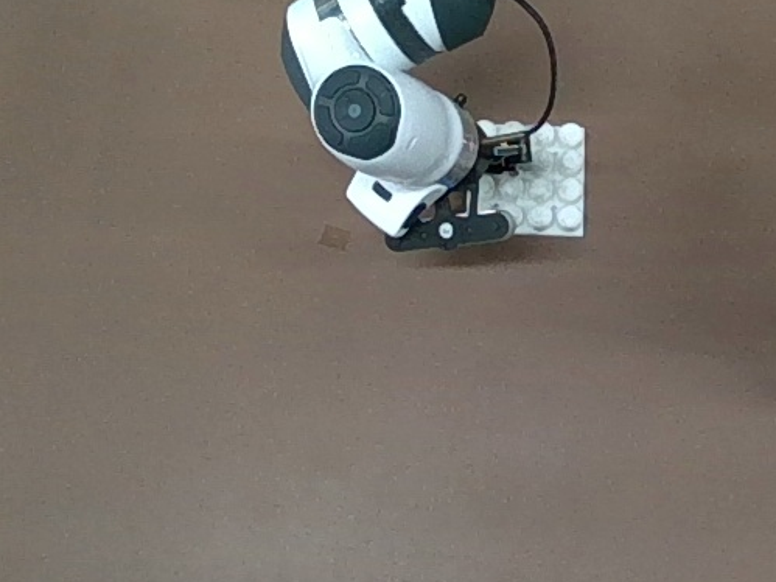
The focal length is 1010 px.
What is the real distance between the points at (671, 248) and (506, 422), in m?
0.26
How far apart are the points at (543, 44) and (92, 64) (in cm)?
52.6
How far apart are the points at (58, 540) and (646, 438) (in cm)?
59.7
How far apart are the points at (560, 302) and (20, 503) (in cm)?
58.5
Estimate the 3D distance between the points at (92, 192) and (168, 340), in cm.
19.5
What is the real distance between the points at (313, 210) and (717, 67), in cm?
49.3
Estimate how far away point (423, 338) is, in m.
1.07
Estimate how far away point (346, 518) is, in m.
1.02
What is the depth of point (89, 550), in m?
1.01
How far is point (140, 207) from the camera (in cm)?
112.2
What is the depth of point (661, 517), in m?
1.01
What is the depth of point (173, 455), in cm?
103.3
